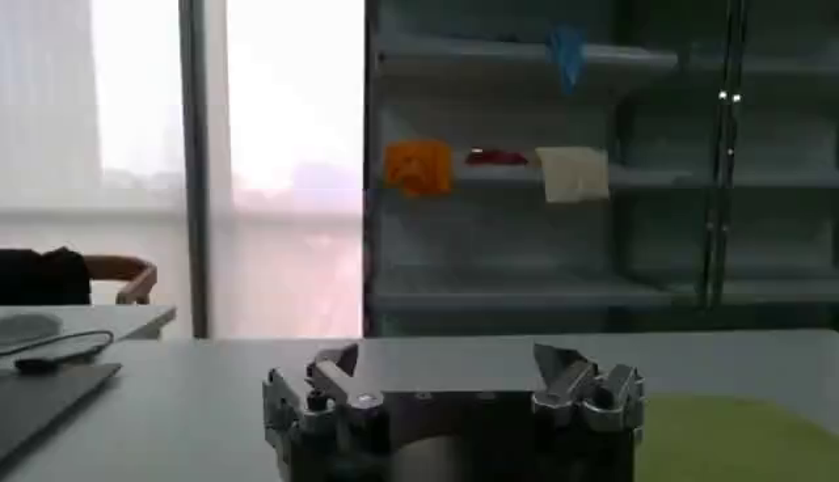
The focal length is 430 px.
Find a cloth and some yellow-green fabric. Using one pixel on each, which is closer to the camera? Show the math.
Cloth: pixel (417, 160), depth ≈ 116.0 cm
Yellow-green fabric: pixel (715, 439), depth ≈ 39.0 cm
Depths: 39.0 < 116.0
Closer to the camera: yellow-green fabric
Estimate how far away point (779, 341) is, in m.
0.68
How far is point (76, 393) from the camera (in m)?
0.44
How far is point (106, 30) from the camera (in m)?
1.62
